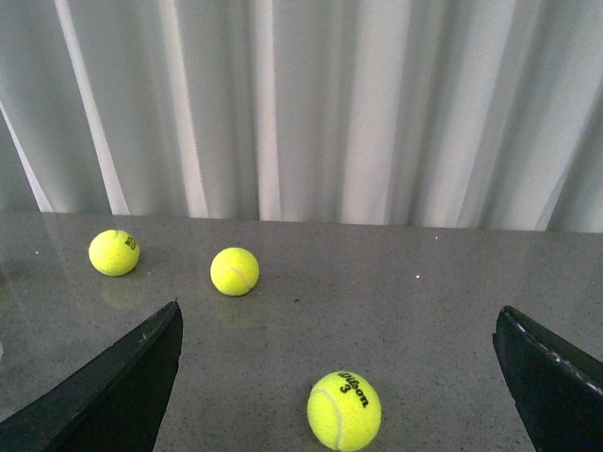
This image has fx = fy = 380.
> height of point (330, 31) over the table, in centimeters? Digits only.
33.1
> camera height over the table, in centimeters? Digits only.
34.8
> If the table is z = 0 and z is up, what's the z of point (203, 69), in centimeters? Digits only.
27.4
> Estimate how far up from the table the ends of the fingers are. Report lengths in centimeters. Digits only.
27.9
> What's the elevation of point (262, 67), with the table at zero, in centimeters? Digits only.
28.0
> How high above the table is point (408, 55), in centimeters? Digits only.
30.2
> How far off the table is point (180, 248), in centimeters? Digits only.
0.0
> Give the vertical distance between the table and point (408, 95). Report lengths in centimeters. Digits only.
24.1
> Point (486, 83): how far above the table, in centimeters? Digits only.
26.5
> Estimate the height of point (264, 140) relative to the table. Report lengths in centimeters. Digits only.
15.9
